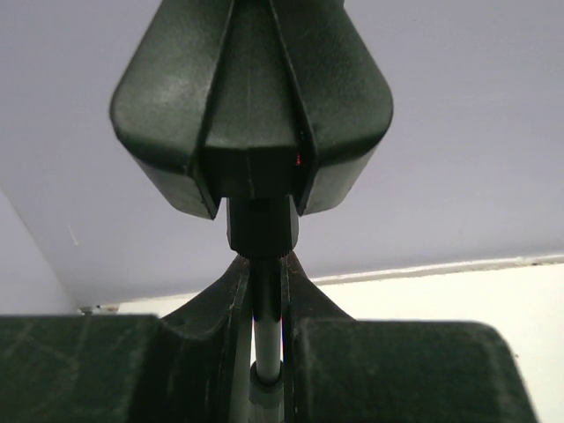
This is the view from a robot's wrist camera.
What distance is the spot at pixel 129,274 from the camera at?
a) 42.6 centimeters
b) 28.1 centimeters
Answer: a
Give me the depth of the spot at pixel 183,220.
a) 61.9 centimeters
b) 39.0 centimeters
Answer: b
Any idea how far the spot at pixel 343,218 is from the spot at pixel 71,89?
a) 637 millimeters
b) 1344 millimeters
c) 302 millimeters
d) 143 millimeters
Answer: c
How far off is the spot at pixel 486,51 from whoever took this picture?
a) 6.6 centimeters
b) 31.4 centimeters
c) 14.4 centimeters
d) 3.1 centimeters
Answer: b
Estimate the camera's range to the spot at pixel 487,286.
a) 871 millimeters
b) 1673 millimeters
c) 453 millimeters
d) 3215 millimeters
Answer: c
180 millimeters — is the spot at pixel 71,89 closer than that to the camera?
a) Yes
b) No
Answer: b
